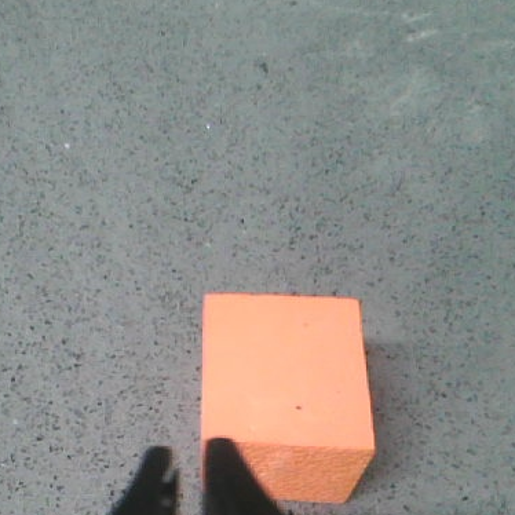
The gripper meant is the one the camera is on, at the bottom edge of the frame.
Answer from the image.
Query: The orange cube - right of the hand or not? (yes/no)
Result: Yes.
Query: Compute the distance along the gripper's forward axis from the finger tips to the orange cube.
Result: 12.8 cm.
